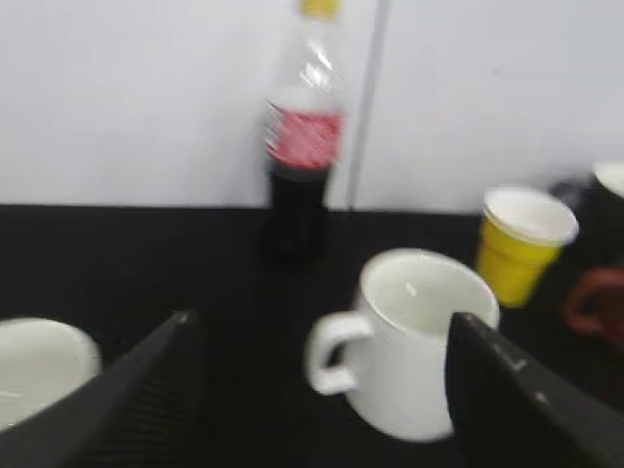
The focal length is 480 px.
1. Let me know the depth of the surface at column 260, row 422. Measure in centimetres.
28.6 cm
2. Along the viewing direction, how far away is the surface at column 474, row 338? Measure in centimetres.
10.9 cm
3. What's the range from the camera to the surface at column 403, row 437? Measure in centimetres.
28.4 cm
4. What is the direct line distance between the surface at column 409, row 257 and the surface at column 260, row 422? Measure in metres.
0.135 m
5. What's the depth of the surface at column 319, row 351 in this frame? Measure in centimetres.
28.0 cm
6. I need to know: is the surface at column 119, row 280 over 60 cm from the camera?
no
